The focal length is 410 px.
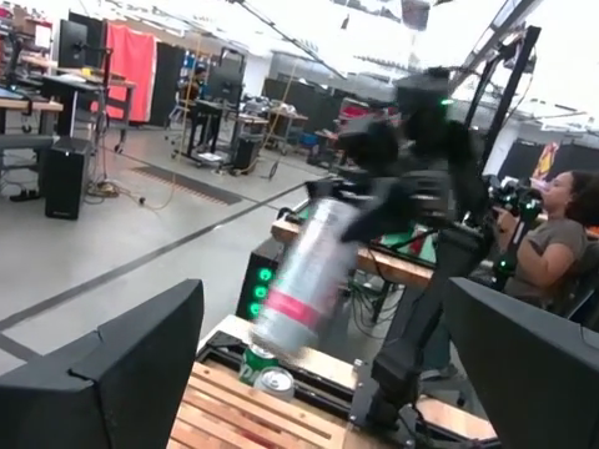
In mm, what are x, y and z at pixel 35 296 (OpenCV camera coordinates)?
(-1495, 406, 2235)

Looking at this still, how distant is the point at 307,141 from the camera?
5793 millimetres

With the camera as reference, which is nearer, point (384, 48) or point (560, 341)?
point (560, 341)

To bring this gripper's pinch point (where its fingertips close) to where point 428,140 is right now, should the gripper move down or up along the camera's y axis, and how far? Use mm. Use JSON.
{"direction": "up", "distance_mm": 116}

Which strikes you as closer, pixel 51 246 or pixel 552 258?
pixel 552 258

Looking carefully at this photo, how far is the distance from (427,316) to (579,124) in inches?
207.50

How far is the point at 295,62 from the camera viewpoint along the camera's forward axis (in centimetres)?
547.1

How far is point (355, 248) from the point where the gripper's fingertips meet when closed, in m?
0.287

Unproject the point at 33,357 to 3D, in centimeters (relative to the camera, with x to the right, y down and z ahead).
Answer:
(-123.0, 61.3, 181.6)

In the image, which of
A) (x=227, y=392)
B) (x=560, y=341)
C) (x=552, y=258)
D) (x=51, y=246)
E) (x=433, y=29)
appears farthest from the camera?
(x=433, y=29)

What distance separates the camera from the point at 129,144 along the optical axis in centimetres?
586.4

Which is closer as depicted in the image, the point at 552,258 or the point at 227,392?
the point at 227,392

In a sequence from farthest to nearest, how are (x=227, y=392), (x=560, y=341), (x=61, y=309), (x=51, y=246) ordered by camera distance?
1. (x=51, y=246)
2. (x=61, y=309)
3. (x=227, y=392)
4. (x=560, y=341)

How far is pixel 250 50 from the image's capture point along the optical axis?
17.973 ft

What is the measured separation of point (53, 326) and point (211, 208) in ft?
8.296

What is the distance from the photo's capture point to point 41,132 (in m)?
3.487

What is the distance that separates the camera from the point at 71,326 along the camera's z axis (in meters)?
2.091

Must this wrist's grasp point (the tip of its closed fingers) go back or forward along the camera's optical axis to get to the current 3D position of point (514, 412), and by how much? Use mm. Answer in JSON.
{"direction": "back", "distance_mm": 30}

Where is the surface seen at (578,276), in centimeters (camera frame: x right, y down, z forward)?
(127.9, 23.8, 186.5)

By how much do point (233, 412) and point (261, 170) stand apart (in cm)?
583.1

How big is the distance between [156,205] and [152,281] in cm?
157.4

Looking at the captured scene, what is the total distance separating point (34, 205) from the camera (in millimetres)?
3366

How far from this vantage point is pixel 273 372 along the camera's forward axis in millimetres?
662

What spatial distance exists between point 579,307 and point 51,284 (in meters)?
2.824

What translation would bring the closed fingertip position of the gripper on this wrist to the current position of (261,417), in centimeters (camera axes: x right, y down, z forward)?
(-5.5, 22.0, 38.9)

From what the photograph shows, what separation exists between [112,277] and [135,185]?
6.777 ft

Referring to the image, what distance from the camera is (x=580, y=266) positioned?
1852mm
